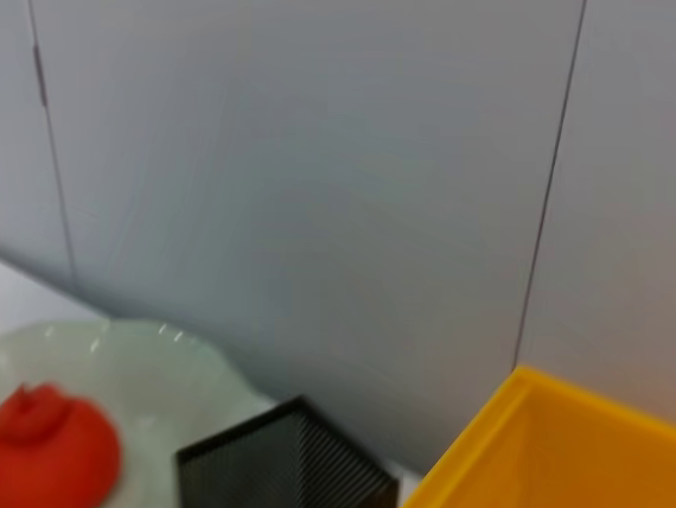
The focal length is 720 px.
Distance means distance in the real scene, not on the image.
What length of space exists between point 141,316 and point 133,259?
0.056 m

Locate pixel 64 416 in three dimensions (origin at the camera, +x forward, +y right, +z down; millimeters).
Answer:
(403, -153, 91)

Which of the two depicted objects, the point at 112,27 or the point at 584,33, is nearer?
the point at 584,33

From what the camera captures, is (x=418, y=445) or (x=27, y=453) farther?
(x=418, y=445)

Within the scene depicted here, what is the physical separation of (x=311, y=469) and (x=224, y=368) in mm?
143

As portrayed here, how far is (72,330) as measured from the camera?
0.502 m

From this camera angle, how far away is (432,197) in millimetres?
416

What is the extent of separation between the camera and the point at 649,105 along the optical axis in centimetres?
33.4

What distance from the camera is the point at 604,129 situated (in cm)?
35.0

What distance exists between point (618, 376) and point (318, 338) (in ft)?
0.672

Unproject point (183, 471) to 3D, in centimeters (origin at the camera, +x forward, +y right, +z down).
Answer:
(31.1, -6.7, 9.4)

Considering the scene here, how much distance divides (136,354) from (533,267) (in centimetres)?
27.4

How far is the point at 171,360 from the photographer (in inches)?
19.38

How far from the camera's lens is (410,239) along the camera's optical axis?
435 millimetres

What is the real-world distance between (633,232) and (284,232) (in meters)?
0.226

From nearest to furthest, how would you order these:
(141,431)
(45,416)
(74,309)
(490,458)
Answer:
(490,458) → (45,416) → (141,431) → (74,309)

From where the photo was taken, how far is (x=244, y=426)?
12.86 inches

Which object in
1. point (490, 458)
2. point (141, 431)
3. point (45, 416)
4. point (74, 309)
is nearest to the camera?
point (490, 458)

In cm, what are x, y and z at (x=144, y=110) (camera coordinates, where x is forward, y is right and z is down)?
(52.2, -14.0, -10.3)

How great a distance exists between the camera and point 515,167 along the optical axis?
0.381 metres

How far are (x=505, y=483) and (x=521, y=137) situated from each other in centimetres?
17.7

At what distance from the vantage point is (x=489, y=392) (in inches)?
17.58

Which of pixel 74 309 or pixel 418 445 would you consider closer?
pixel 418 445
